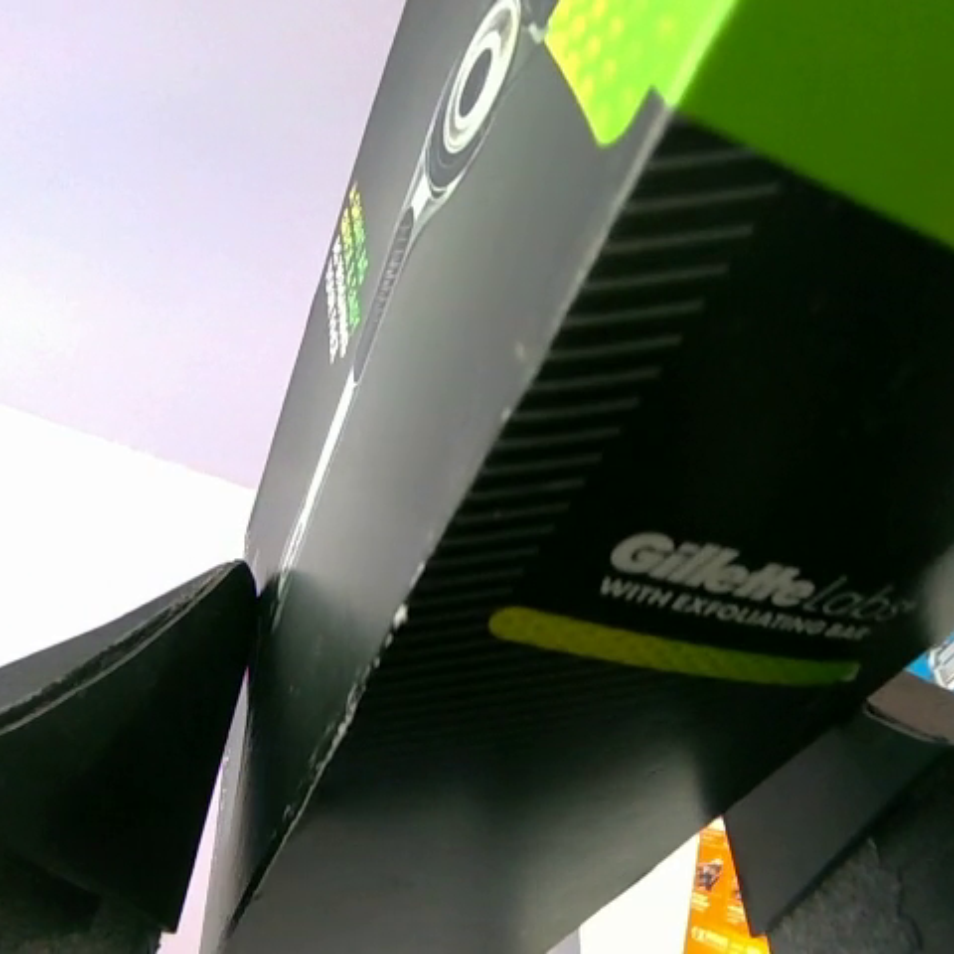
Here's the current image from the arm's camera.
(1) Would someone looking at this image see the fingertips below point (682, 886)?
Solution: no
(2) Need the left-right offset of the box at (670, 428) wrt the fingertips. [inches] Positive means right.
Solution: 0.7
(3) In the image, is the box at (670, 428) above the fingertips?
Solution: yes
